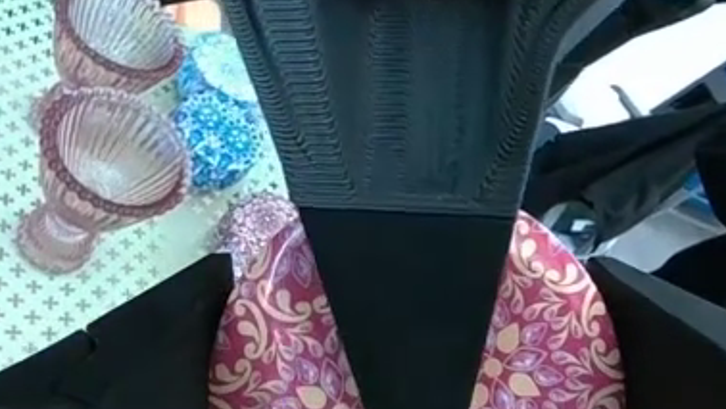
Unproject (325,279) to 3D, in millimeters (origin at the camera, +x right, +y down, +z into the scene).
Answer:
(-5, 9, 80)

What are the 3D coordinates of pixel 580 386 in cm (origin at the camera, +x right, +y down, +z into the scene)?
(3.0, 2.5, 8.7)

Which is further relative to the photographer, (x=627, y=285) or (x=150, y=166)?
(x=150, y=166)

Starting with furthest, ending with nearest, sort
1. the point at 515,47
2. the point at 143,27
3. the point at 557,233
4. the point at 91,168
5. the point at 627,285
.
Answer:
the point at 557,233, the point at 143,27, the point at 91,168, the point at 627,285, the point at 515,47

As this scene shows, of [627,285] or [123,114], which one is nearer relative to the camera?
[627,285]

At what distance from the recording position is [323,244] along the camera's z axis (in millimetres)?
78

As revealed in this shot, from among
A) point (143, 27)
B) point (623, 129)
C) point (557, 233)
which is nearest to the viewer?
point (143, 27)

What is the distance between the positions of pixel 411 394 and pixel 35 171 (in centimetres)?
31.8

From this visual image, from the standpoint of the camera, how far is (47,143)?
0.822 feet

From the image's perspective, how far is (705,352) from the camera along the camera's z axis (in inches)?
2.99

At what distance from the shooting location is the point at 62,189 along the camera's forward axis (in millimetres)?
252

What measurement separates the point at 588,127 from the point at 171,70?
4.399 ft

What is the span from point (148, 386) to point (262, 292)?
0.79 inches

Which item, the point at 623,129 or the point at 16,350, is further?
the point at 623,129

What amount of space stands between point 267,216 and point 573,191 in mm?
1202

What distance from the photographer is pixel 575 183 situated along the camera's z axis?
4.745 ft

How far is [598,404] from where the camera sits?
88 mm

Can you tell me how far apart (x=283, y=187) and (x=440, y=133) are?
0.392m

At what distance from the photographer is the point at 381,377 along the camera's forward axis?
8.4cm

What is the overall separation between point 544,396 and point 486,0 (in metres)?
0.054

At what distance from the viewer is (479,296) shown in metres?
0.078

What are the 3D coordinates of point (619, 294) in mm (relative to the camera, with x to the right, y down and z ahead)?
(39, 14, 95)

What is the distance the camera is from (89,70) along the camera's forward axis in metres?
0.293
